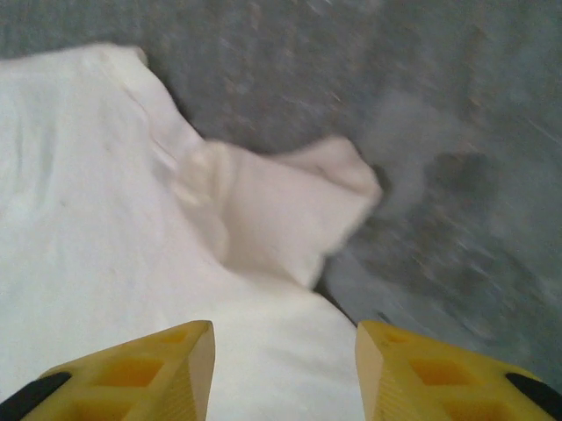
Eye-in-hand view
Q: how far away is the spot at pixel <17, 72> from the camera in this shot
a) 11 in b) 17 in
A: a
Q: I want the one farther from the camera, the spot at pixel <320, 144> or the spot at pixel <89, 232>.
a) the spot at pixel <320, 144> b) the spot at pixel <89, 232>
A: b
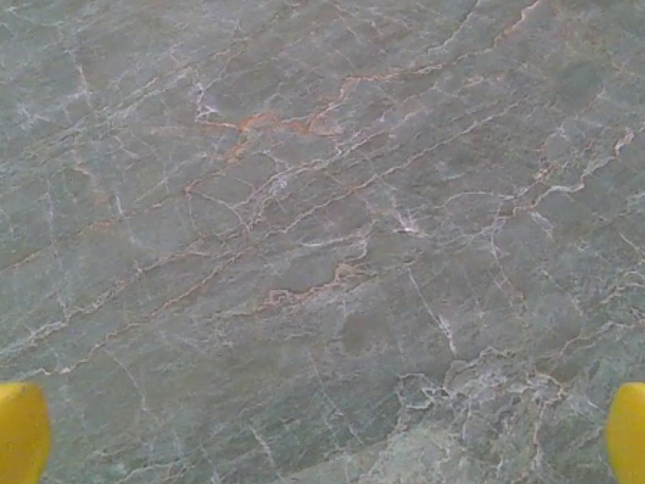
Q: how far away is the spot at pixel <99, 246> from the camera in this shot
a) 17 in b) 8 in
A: b
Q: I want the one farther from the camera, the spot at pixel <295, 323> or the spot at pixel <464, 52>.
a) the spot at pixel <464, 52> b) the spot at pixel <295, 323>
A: a
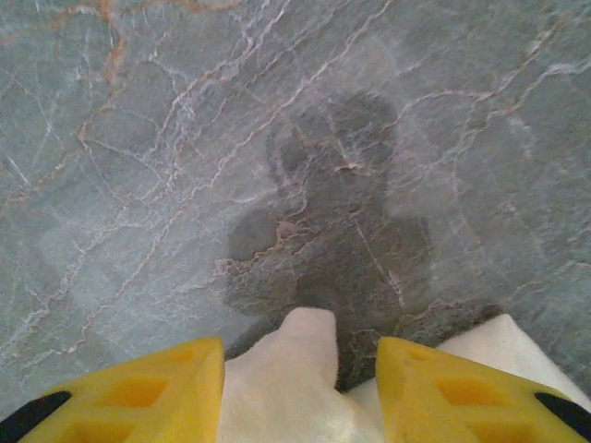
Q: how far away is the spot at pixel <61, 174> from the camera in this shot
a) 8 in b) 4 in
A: b
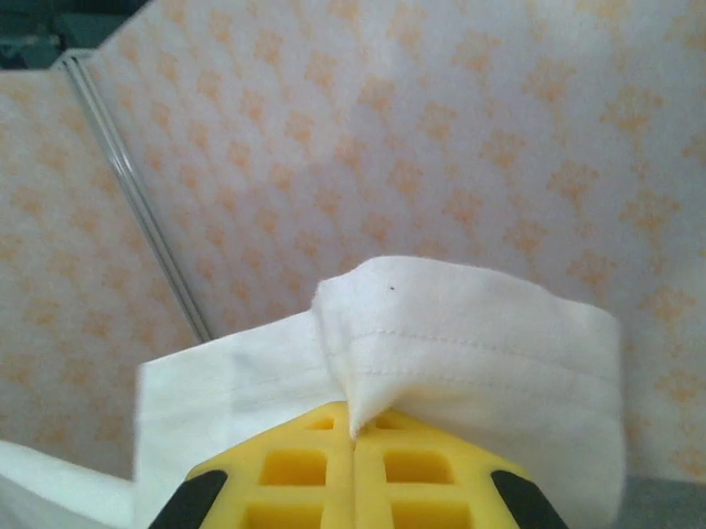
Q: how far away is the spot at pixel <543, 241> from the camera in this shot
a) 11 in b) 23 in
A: b
